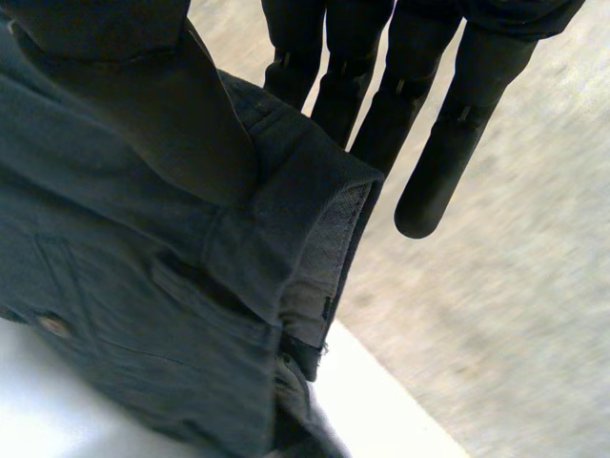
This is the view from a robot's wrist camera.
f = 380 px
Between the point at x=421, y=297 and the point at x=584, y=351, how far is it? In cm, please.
25.4 centimeters
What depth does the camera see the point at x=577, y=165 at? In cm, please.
58.8 centimeters
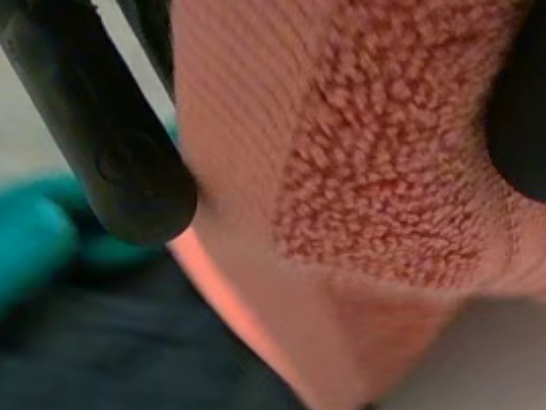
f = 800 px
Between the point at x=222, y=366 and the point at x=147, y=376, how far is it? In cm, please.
3.0 centimeters
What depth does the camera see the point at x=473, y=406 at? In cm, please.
27.7 centimeters
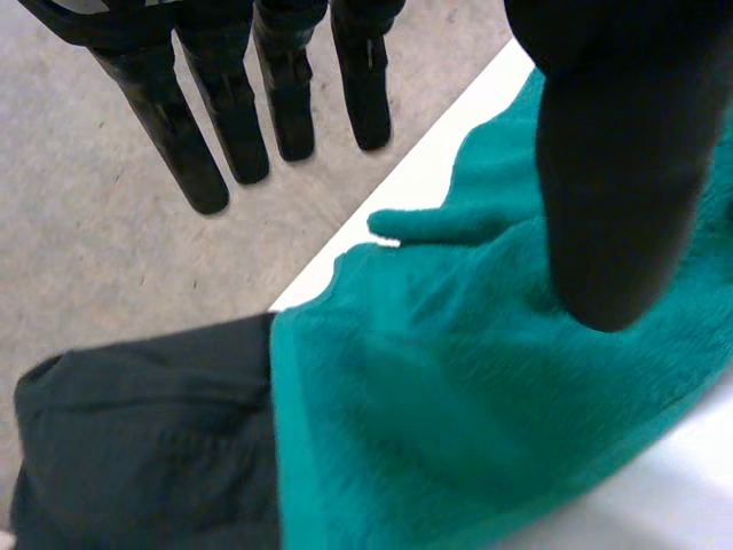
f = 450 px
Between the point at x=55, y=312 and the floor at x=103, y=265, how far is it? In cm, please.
7.8 centimeters
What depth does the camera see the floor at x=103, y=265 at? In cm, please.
56.7 centimeters
